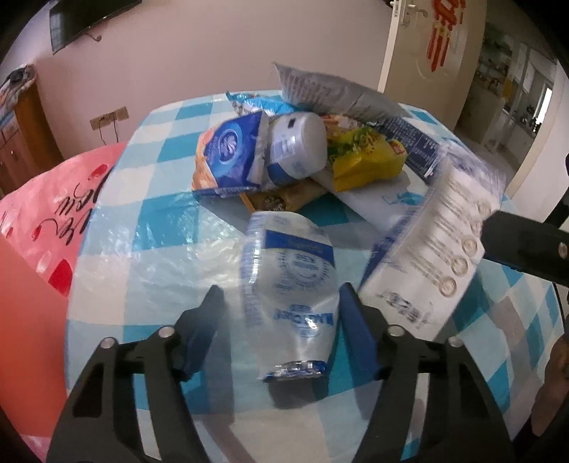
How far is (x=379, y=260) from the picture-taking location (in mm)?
100

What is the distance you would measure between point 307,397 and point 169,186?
190 millimetres

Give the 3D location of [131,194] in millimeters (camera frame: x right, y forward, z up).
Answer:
(-140, 167, 36)

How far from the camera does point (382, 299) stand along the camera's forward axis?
3.74 inches

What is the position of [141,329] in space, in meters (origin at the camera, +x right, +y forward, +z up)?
(-0.084, 0.102, -0.059)

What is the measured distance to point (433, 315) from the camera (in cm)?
9.0

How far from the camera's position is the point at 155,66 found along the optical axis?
0.828 m

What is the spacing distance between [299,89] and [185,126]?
17.7 cm

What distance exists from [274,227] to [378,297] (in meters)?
0.061

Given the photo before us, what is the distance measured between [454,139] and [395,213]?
35.3cm

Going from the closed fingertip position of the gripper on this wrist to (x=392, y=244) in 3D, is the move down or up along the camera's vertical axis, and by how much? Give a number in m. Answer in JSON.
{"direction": "up", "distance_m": 0.029}

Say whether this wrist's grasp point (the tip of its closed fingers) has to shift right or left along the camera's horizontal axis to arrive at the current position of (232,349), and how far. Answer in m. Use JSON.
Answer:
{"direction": "left", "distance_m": 0.026}

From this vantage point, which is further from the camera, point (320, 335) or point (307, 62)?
point (307, 62)

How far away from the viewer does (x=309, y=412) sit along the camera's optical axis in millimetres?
84

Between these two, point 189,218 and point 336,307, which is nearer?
point 336,307

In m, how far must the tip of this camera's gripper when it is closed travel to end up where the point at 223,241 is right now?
0.050

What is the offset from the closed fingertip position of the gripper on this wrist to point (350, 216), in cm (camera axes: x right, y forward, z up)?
(5.3, 3.2, 4.7)

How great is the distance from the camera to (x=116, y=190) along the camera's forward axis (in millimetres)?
170

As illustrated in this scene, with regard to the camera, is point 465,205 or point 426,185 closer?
point 465,205

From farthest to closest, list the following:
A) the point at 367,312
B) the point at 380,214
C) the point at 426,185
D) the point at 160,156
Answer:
the point at 160,156 > the point at 426,185 > the point at 380,214 > the point at 367,312

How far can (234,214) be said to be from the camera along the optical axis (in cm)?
15.8

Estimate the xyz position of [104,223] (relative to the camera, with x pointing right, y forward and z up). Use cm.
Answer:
(-15.6, 14.5, 0.8)

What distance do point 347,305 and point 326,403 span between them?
2.22 inches

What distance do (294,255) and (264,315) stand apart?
0.101 feet

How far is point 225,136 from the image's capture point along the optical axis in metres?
0.136

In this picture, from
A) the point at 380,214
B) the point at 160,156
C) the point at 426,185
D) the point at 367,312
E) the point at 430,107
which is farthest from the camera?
the point at 430,107

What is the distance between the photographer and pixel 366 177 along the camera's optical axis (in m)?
0.135
